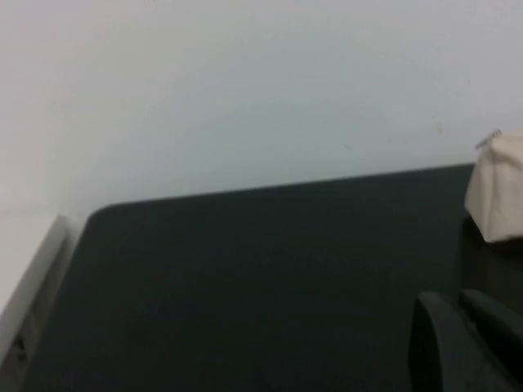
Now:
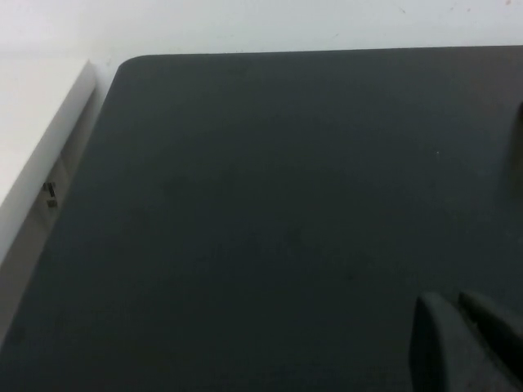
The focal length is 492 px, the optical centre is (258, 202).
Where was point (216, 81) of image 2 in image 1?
[181, 223]
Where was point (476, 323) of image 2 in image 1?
on the gripper
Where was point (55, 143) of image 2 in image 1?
[24, 299]
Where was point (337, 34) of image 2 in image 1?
[291, 169]
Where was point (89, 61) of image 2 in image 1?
[59, 214]
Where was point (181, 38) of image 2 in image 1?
[147, 185]
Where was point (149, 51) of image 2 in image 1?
[117, 199]
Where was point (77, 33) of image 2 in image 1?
[47, 189]
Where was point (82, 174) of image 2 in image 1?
[49, 333]
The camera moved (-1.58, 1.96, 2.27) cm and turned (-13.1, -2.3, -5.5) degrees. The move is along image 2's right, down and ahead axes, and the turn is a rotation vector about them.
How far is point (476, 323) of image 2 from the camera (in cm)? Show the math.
In image 1: it moves with the camera, so can't triangulate
Estimated depth ≈ 9.4 cm
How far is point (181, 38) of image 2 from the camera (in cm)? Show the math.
In image 1: (147, 185)
Lens distortion: small
Without the rotation = (147, 185) rotated by (13.1, 2.3, 5.5) degrees = (172, 60)
Parallax in y = 60 - 38 = 22 px
Pixels from centre = 60 - 202 = -142 px
Depth = (focal length · move down - pixels from centre · move ahead) / parallax = (492 · 1.96 - (-142) · 2.27) / 22 = (964.32 - (-322.34)) / 22 = 1286.66 / 22 = 58.5 cm
